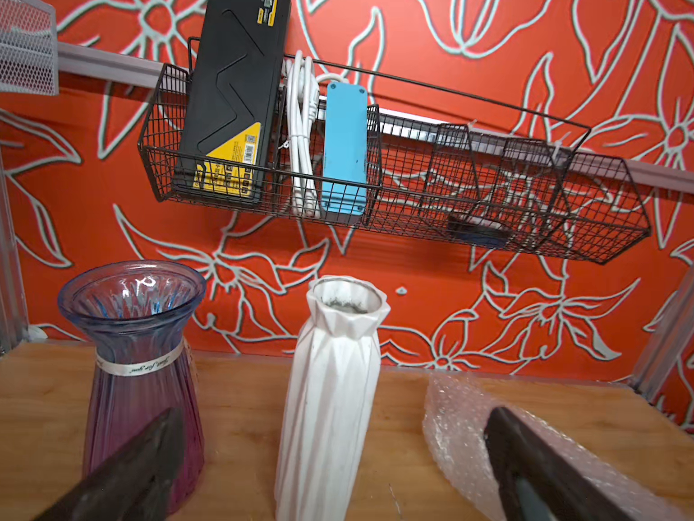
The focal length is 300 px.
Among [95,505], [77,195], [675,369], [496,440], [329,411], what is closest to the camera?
[95,505]

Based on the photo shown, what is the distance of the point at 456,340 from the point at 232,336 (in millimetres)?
418

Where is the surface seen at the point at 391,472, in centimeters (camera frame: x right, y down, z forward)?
(5.4, 24.2, 38.4)

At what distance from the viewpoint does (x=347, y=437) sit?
0.250 m

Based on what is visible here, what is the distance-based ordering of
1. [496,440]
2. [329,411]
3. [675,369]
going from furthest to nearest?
[675,369] → [329,411] → [496,440]

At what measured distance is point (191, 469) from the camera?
12.09 inches

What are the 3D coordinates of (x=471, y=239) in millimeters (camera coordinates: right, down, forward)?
(154, -25, 382)

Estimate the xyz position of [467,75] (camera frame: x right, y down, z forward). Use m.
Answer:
(0.171, -0.248, 0.431)

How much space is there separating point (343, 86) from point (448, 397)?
383mm

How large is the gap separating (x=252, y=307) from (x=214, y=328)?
7.6 cm

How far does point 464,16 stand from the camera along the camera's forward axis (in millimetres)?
405

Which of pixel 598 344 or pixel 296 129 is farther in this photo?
pixel 598 344

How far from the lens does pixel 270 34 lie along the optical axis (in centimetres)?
33.3

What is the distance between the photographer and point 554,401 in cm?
56.1

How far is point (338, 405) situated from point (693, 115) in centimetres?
69.0

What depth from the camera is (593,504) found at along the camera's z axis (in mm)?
64

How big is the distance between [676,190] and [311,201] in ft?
2.012

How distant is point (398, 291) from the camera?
1.796ft

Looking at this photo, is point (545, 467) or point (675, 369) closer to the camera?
point (545, 467)

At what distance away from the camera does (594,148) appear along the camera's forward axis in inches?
19.31

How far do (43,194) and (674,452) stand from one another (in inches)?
40.09

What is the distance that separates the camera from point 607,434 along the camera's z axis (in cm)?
50.7

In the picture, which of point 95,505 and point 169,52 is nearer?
point 95,505
